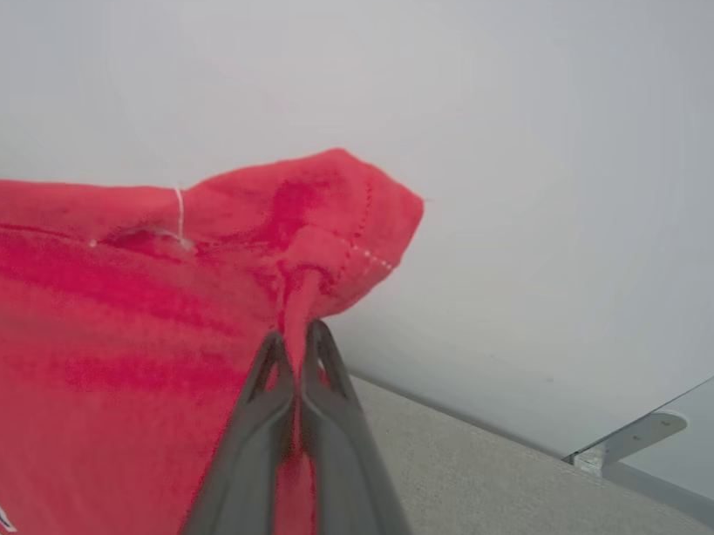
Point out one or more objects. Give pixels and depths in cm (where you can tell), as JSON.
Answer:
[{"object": "bracket", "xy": [649, 432]}, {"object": "pale wall", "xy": [601, 119], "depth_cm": 29.3}]

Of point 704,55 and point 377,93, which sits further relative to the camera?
point 377,93

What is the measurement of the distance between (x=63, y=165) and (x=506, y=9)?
460mm

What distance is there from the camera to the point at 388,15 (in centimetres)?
26.8

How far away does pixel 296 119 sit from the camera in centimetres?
34.0

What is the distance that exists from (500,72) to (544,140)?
2.45 inches

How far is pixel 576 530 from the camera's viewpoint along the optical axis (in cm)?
36.9

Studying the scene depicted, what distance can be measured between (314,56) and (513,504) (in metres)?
0.377

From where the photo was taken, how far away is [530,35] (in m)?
0.262

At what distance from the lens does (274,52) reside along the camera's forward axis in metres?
0.301

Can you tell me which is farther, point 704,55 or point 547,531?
point 547,531

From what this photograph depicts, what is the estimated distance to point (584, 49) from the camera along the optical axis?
0.261 m

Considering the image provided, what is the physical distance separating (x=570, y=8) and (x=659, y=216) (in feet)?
0.561

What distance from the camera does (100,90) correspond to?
0.357 metres

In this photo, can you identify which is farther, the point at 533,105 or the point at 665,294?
the point at 665,294

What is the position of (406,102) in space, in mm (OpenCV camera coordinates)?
(34, -117, 312)

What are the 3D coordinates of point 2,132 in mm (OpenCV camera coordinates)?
(-390, -150, 413)

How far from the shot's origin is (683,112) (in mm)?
275
